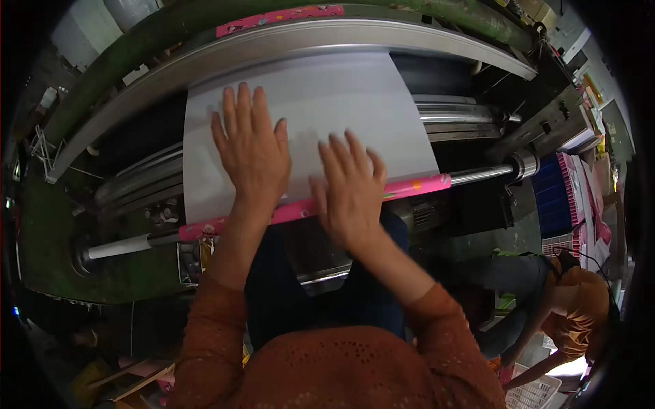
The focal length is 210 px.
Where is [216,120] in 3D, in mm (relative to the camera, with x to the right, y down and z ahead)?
(-132, -111, 223)

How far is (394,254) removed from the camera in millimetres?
272

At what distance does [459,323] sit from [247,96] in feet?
1.415

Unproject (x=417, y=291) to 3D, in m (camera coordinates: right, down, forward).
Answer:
(0.141, 0.121, 0.266)

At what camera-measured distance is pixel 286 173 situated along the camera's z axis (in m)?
0.254

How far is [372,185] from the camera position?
0.828 feet

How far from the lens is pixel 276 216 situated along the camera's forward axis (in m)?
0.295

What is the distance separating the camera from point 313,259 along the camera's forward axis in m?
0.974

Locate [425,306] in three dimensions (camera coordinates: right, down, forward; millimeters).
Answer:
(156, 147, 259)

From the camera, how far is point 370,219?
0.255 meters

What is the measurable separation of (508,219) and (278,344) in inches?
27.62

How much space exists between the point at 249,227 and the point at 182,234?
0.149 m

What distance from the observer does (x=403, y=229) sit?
52.4 centimetres

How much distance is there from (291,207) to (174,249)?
2.607 ft

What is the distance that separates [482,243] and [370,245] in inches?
54.23

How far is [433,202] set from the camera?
0.776 m

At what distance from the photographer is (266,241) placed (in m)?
0.440

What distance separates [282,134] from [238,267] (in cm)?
17.5
